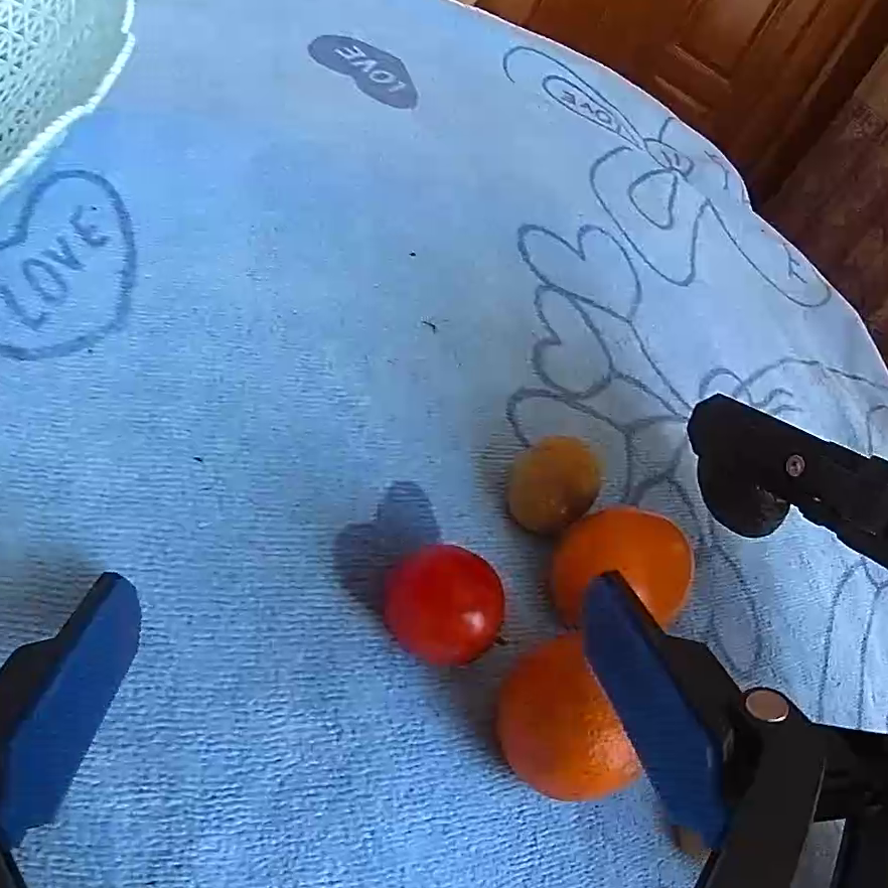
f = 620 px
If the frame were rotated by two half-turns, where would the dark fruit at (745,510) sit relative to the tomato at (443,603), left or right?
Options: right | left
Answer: right
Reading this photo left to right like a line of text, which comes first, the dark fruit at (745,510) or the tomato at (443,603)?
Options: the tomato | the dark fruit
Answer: the tomato
